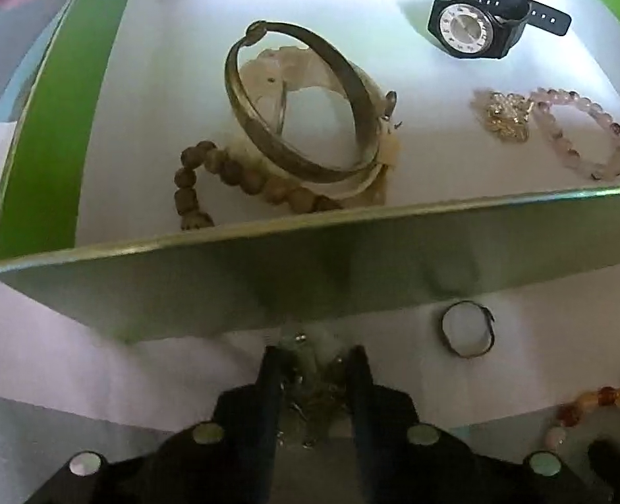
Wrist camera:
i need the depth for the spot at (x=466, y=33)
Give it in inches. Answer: 6.6 inches, roughly.
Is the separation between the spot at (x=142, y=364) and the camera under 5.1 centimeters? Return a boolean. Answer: False
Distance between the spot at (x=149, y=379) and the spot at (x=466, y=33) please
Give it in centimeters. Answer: About 20.3 centimeters.
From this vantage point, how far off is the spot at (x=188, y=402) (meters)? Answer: 0.120 meters, roughly.
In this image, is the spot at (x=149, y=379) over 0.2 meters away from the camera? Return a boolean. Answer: False
